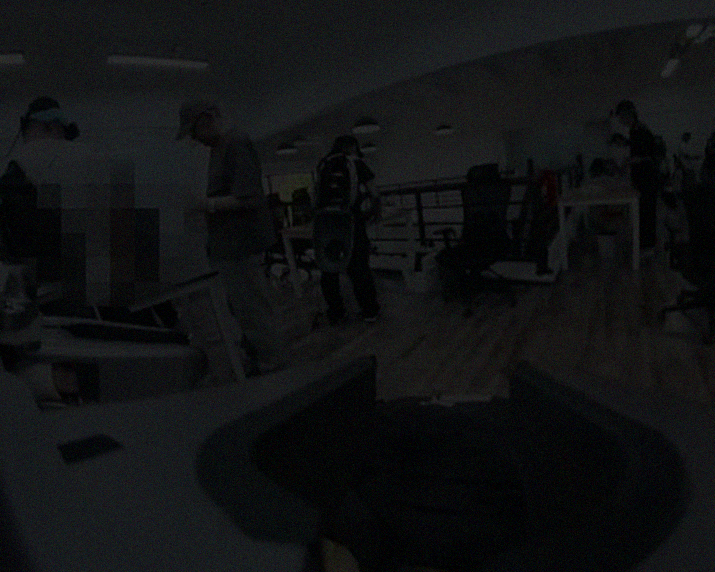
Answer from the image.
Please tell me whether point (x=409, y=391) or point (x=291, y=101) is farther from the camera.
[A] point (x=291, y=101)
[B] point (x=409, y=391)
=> A
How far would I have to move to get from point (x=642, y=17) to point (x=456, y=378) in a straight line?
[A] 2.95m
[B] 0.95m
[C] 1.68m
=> A
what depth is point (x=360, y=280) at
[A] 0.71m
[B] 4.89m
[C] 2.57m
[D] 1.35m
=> C
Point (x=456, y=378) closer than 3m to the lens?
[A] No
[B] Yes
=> B
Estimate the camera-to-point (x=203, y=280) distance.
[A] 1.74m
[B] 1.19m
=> A
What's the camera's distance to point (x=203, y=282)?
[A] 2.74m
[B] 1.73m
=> B
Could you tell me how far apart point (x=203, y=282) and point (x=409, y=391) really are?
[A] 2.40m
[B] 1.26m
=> B
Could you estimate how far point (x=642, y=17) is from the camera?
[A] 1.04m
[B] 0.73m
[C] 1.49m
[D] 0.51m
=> A
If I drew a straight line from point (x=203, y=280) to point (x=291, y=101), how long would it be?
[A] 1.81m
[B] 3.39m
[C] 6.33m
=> B
